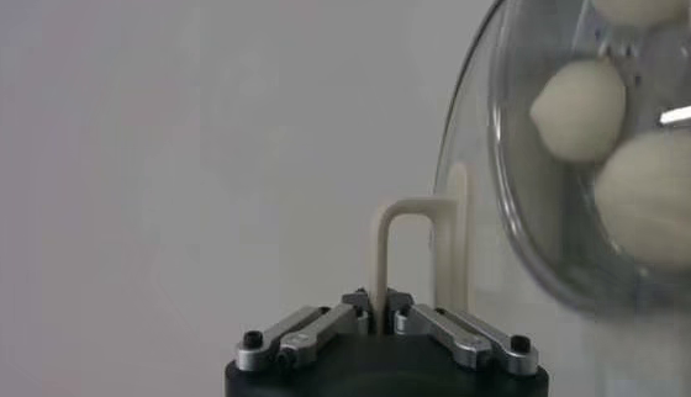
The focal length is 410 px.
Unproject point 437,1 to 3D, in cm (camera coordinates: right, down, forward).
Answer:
(12.4, -26.4, 54.2)

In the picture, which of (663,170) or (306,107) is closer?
(663,170)

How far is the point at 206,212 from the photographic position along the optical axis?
53.8cm

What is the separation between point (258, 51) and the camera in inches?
21.77

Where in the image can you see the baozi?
[670,200]

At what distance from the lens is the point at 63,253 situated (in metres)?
0.539

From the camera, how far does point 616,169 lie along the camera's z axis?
20.8 cm

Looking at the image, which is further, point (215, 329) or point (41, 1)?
point (41, 1)

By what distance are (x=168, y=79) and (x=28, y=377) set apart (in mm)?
424

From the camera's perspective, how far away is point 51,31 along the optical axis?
0.562 meters

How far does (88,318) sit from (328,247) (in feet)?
1.067

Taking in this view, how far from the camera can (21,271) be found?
1.767 feet

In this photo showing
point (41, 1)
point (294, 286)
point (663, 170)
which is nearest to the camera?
point (663, 170)

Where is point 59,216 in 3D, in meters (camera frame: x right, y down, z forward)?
(-0.375, 0.024, 0.543)

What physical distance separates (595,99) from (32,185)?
2.138 ft

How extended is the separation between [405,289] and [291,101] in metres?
0.286

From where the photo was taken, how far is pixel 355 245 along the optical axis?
0.521 meters

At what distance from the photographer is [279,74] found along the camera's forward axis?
0.549 meters
